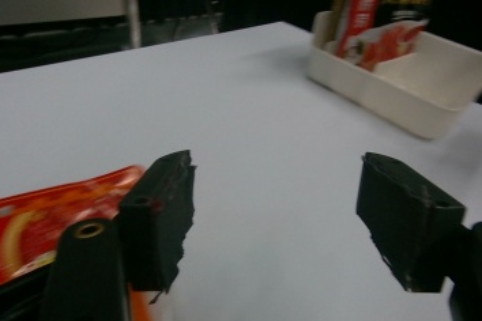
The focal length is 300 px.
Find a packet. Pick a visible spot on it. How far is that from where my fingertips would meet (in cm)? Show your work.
Where the fingertips would meet: pixel (276, 180), depth ≈ 11.2 cm
Packet: pixel (381, 23), depth ≈ 39.9 cm
Forward = object depth − fingertip depth = 39.9 − 11.2 = 28.7 cm
Right of the fingertips ≈ 17.2 cm
Down from the fingertips ≈ -19.7 cm
Straight-line distance = √(forward² + right² + down²) = √(28.7² + 17.2² + (-19.7)²) = 38.8 cm
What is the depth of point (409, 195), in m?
0.076
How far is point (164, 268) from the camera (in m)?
0.072
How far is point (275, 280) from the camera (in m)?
0.203
